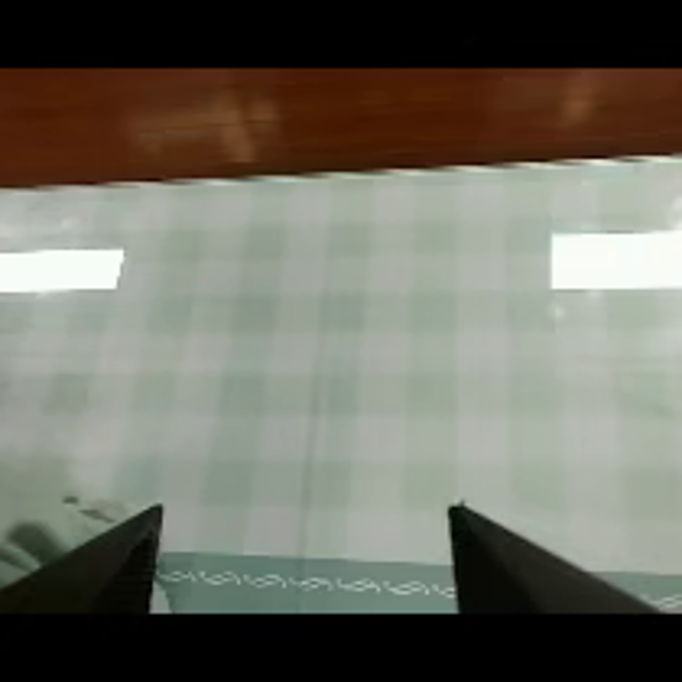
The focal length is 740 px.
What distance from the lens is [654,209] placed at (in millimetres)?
673

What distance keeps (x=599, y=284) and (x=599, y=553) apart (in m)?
0.23

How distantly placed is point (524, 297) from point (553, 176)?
0.14 metres

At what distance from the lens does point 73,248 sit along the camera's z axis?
2.449 feet

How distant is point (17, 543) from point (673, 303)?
1.872ft

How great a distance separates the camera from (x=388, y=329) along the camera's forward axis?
648 mm

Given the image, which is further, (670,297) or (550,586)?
(670,297)

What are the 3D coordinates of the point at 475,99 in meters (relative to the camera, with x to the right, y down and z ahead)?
(0.119, -0.214, 0.681)

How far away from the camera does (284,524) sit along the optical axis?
0.57m

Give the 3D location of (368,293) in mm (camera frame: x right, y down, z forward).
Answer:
(24, -42, 669)

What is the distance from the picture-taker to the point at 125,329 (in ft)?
2.25

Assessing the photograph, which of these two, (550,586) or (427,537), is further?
(427,537)

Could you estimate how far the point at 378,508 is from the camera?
1.865ft

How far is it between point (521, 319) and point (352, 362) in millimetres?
145

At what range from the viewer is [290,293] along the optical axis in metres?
0.68

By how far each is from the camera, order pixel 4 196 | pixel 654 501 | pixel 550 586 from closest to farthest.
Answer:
pixel 550 586
pixel 654 501
pixel 4 196

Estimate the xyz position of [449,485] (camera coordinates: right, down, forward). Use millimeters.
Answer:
(83, 111, 570)

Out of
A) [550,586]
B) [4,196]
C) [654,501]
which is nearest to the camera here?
[550,586]

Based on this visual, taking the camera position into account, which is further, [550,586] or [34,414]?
[34,414]

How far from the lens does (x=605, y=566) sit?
1.722 feet

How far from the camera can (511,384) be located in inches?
23.87

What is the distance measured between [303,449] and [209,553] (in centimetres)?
11.1
